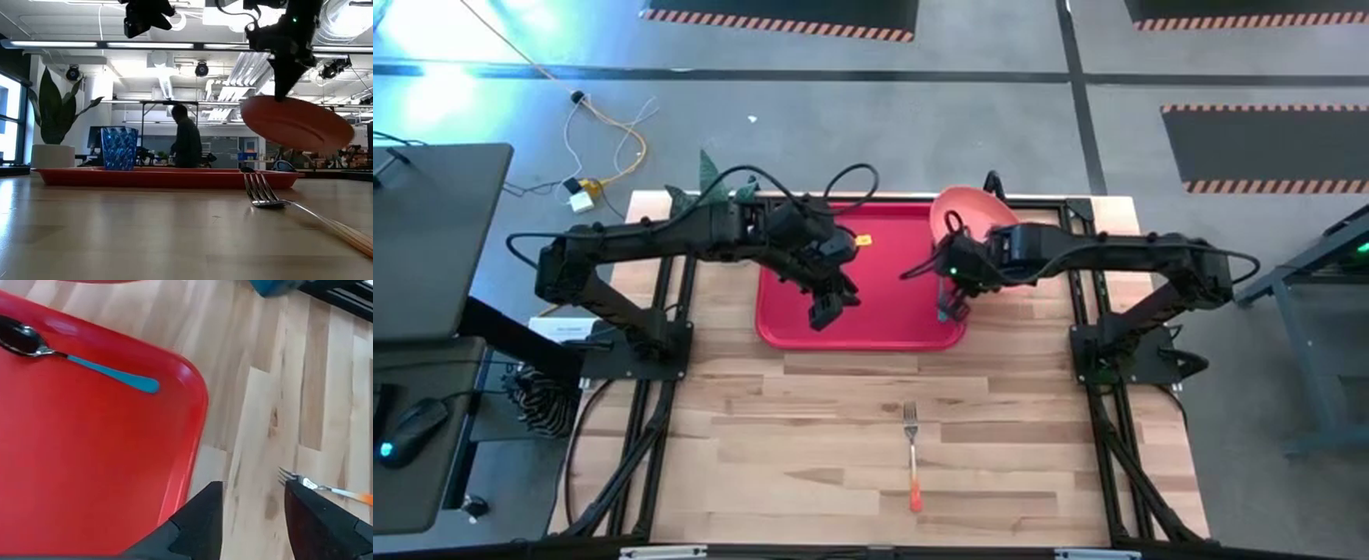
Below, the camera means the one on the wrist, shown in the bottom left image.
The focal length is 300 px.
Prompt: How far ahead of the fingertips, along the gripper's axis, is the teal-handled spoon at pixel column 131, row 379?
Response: 29.3 centimeters.

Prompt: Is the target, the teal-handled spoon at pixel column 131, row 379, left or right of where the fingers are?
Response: Left.

